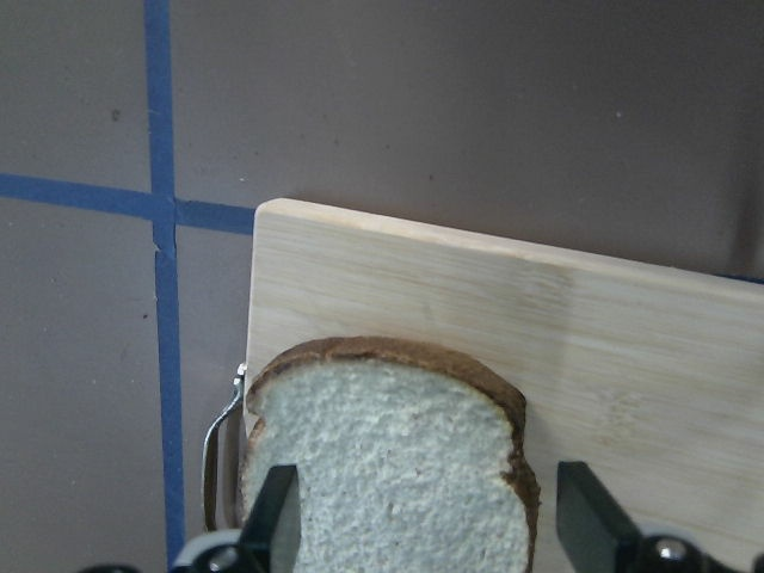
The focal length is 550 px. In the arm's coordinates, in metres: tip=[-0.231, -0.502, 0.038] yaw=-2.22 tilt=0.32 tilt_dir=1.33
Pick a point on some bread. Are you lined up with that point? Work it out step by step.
Bread: pixel (399, 430)
Spot straight below the gripper: (435, 467)
Offset right in the image ≈ -0.011 m
Offset up in the image ≈ 0.012 m
Image right, in the arm's axes = (cos(yaw), sin(yaw)) = (cos(-2.22), sin(-2.22)) = (-0.605, -0.797)
Image up, in the arm's axes = (-sin(yaw), cos(yaw)) = (0.797, -0.605)
Move = offset right · image right + offset up · image up = -0.011 · (-0.605, -0.797) + 0.012 · (0.797, -0.605) = (0.016, 0.002) m
New position = tip + move = (-0.231, -0.502) + (0.016, 0.002) = (-0.215, -0.500) m
Length of the move = √(0.016² + 0.002²) = 0.016 m
Lined up (within 0.02 m)? 0.016 < 0.02, so yes
